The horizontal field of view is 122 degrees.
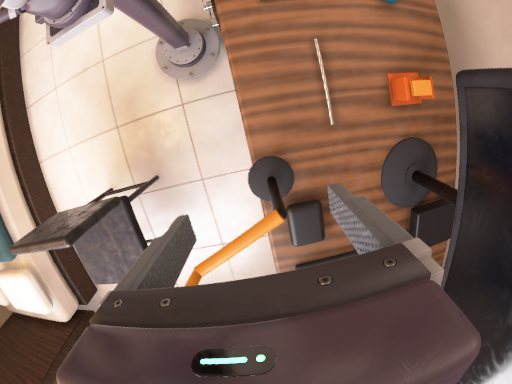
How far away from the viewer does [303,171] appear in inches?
24.06

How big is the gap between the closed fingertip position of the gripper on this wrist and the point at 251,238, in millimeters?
234

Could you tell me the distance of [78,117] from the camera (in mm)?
1223

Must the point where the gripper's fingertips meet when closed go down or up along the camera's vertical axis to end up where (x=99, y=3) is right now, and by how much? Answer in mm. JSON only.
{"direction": "up", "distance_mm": 337}

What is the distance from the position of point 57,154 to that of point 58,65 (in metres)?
0.639

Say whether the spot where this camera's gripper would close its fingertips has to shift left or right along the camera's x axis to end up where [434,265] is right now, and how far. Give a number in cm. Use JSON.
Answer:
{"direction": "right", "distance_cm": 6.1}

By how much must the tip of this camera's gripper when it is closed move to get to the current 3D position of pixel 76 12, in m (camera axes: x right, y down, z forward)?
(-0.303, -0.318, 0.055)

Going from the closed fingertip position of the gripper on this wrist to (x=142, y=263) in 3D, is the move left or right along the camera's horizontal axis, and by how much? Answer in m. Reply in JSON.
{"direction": "left", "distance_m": 0.065}

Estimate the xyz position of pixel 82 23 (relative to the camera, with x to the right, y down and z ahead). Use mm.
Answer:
(-302, -293, 265)

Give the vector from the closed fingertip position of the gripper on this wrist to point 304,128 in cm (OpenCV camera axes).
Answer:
(11.8, -17.5, 38.9)

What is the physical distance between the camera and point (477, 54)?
0.625 metres

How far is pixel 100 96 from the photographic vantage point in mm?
1190

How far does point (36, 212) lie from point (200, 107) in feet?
4.670

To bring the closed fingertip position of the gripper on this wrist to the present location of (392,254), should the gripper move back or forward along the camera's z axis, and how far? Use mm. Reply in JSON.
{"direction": "back", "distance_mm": 120}

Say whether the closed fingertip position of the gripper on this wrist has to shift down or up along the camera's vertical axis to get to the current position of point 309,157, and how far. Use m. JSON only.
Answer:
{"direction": "up", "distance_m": 0.105}

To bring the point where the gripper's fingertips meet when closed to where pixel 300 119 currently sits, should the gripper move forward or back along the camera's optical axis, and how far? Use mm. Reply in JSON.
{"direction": "forward", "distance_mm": 382}

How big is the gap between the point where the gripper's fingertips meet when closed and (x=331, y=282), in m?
0.124

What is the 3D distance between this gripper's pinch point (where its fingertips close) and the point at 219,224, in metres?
1.330

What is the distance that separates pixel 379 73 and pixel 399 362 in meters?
0.670

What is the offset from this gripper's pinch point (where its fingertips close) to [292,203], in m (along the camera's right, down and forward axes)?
(0.096, 0.014, 0.455)
